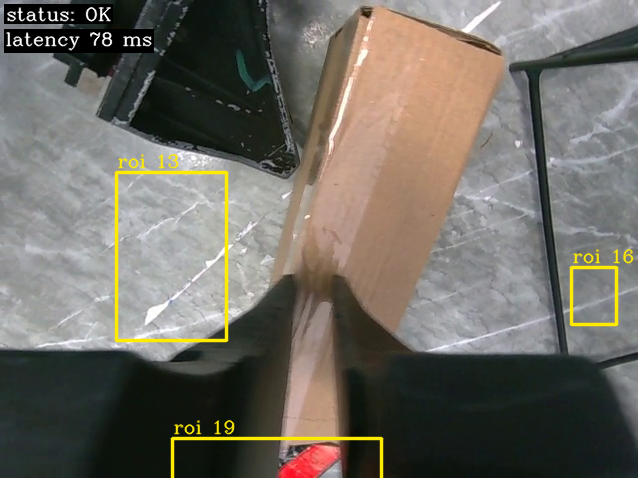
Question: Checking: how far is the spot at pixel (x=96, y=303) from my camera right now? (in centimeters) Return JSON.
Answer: {"estimate_cm": 26.2}

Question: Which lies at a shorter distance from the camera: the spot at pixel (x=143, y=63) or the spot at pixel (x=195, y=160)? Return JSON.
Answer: {"estimate": "spot at pixel (x=143, y=63)"}

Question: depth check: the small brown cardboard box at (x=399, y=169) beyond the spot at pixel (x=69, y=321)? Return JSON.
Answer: {"estimate": false}

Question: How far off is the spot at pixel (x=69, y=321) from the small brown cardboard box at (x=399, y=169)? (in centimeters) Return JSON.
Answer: {"estimate_cm": 25.6}

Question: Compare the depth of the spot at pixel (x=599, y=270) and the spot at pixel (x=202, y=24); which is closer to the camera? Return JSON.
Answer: {"estimate": "spot at pixel (x=202, y=24)"}

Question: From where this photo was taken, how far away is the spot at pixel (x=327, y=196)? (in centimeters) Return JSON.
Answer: {"estimate_cm": 13.3}

